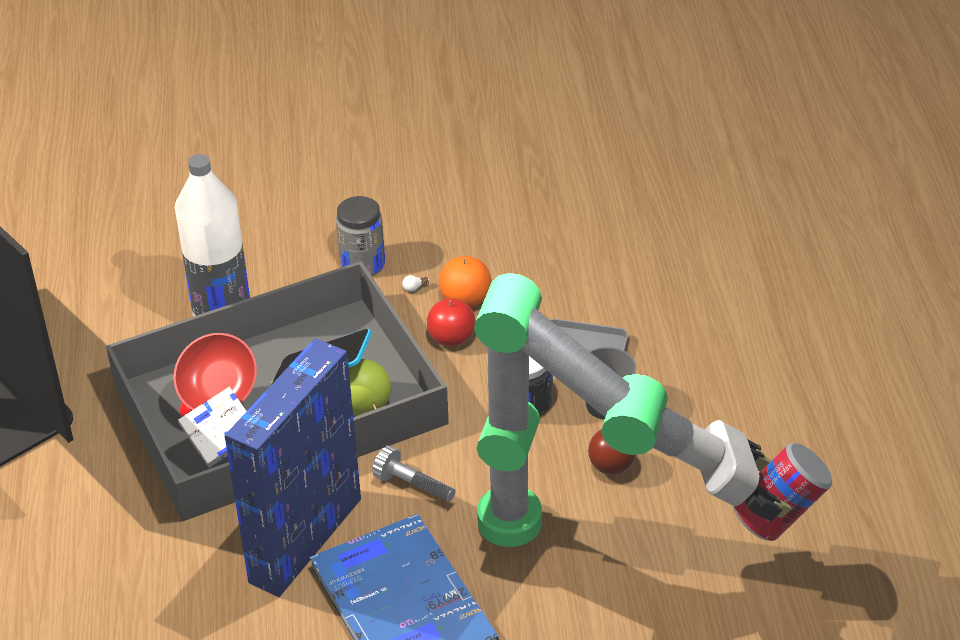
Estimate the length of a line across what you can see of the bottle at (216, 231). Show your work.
True size ~ 8.5 cm
Endpoints: (180, 237), (239, 228)
Size in pixels = sqrt((239 - 180)**2 + (237 - 228)**2) = 60 px
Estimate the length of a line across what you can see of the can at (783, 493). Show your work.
True size ~ 7.3 cm
Endpoints: (761, 470), (803, 513)
Size in pixels = sqrt((803 - 761)**2 + (513 - 470)**2) = 60 px
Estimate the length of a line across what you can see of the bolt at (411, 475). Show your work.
True size ~ 12.1 cm
Endpoints: (376, 458), (453, 496)
Size in pixels = sqrt((453 - 376)**2 + (496 - 458)**2) = 86 px
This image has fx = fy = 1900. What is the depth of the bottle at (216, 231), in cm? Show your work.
Depth = focal length * true size / size in pixels = 1900 * 8.5 / 60 = 269.2 cm
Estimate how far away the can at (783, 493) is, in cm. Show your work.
Depth = focal length * true size / size in pixels = 1900 * 7.3 / 60 = 231.2 cm
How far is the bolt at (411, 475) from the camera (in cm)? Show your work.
Depth = focal length * true size / size in pixels = 1900 * 12.1 / 86 = 267.3 cm
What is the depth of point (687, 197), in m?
3.062
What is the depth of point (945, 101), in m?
3.235
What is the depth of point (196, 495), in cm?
256.0
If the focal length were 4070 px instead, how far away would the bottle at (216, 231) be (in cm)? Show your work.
Depth = focal length * true size / size in pixels = 4070 * 8.5 / 60 = 576.6 cm
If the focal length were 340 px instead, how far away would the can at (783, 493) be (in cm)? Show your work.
Depth = focal length * true size / size in pixels = 340 * 7.3 / 60 = 41.4 cm
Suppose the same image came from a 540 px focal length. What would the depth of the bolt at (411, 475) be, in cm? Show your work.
Depth = focal length * true size / size in pixels = 540 * 12.1 / 86 = 76.0 cm
